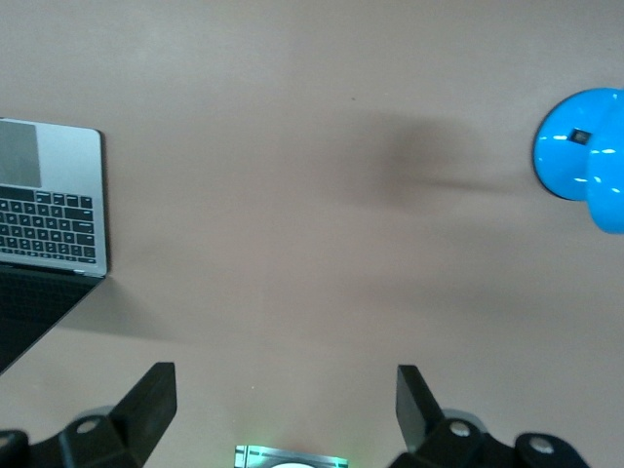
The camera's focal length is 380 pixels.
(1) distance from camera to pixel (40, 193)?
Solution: 52.0 centimetres.
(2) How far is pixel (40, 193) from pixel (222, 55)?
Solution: Roughly 31.8 centimetres in a straight line.
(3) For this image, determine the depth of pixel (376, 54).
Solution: It's 46.6 centimetres away.
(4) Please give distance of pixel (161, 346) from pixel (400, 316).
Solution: That's roughly 37.6 centimetres.
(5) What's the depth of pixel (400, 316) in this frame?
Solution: It's roughly 56.7 centimetres from the lens.
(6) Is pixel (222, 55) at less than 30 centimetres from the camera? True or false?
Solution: false
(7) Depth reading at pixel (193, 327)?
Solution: I'd estimate 58.2 centimetres.
